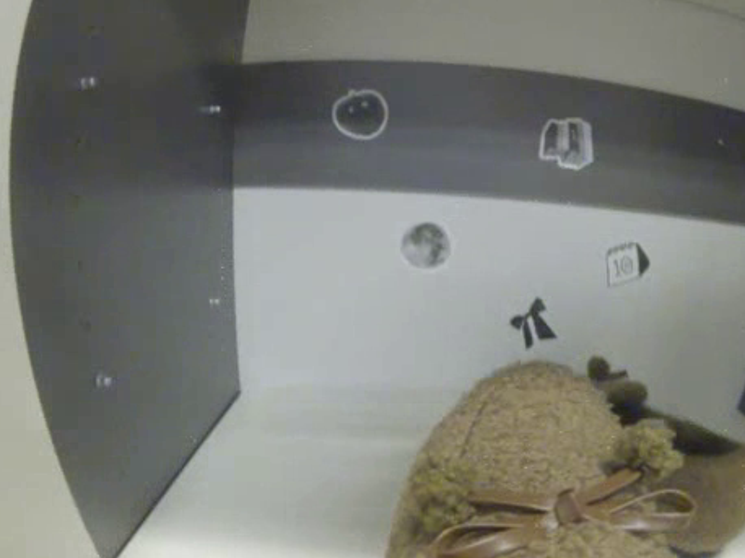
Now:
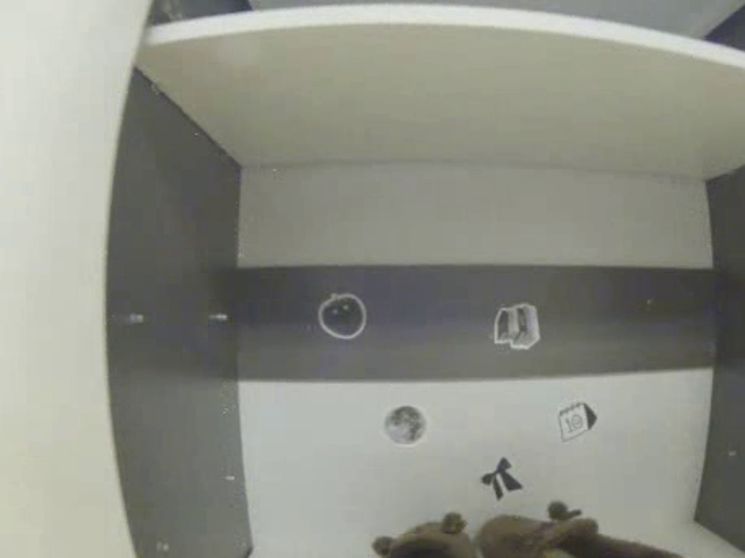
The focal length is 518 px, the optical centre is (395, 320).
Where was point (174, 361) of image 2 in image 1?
[155, 165]
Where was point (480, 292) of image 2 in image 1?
[526, 102]
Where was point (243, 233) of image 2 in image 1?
[250, 31]
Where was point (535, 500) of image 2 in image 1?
[572, 352]
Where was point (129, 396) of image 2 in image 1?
[74, 180]
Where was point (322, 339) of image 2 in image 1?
[335, 139]
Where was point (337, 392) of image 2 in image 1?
[350, 207]
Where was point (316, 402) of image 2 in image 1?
[325, 218]
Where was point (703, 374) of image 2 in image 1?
out of view
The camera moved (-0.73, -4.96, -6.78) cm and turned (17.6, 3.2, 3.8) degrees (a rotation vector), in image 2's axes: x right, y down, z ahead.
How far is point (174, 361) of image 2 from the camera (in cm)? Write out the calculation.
In image 1: (155, 165)
Lens distortion: too large to triangulate
Depth by eye ≈ 33.3 cm
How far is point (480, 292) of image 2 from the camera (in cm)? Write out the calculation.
In image 1: (526, 102)
Lens distortion: too large to triangulate
Depth by eye ≈ 49.2 cm
